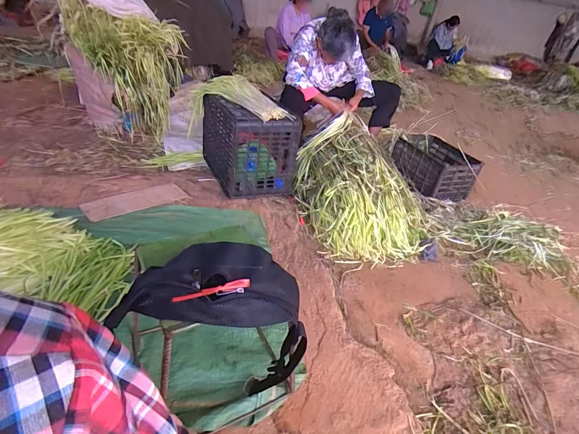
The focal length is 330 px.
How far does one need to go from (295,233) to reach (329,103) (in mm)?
767

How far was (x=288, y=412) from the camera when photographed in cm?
71.1

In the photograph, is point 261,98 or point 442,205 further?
point 442,205

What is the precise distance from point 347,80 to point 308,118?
1.018ft

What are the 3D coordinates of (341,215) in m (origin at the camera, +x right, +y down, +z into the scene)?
(0.198, -0.004, 1.240)

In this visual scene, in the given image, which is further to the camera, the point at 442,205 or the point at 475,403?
the point at 442,205

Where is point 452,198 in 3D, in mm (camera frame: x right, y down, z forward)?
(818, -93, 1638)

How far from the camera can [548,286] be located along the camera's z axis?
1.211 meters

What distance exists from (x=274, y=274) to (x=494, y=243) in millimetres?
1164

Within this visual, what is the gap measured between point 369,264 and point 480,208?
70.3 cm

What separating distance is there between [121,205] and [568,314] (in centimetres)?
159.7

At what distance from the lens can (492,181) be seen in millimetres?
1864

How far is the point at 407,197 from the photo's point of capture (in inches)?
56.02

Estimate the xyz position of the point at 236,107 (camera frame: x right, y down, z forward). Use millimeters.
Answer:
(-213, -436, 1298)

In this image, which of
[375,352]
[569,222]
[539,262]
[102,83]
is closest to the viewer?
[375,352]

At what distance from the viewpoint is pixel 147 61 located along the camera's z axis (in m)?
1.379

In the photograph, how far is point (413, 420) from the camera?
2.479 feet

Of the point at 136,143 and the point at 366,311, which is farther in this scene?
the point at 136,143

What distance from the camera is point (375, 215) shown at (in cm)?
122.6

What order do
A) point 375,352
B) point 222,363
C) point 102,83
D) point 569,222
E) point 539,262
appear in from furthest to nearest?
1. point 569,222
2. point 102,83
3. point 539,262
4. point 375,352
5. point 222,363

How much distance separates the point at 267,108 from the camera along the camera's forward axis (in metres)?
1.216

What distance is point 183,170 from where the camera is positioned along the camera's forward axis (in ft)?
4.917

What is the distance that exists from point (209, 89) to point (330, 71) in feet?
2.185
